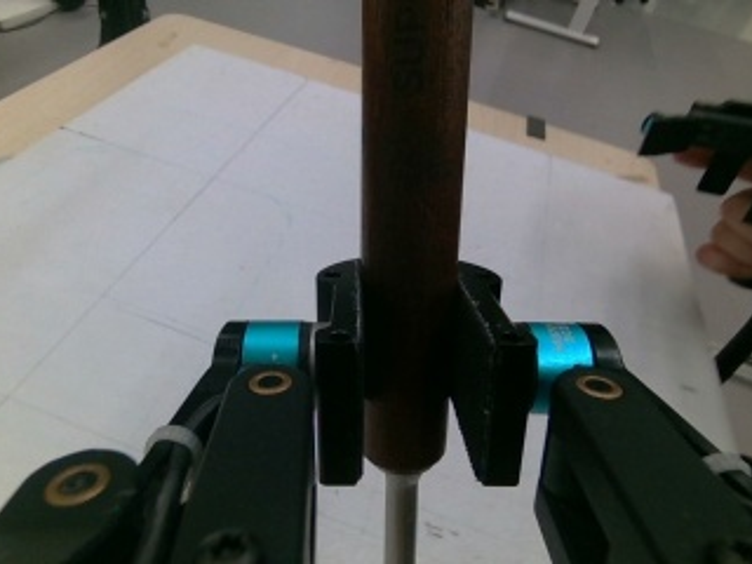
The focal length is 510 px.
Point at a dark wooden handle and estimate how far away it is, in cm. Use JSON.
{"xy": [414, 29], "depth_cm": 7.7}
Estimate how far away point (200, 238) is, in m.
0.339
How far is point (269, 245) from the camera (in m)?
0.346
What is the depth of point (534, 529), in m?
0.244
